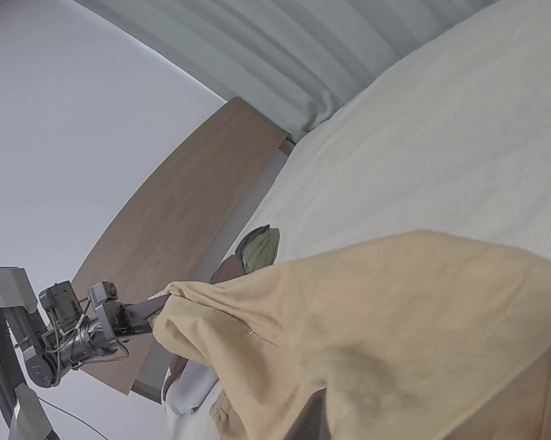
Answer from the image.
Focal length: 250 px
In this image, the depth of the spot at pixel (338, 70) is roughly 110.7 cm.
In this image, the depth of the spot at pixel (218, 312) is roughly 26.7 cm.
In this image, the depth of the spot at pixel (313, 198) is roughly 57.9 cm.
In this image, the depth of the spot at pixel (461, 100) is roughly 29.5 cm.
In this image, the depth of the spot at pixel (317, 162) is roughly 77.1 cm.
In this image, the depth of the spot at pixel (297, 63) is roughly 118.0 cm.
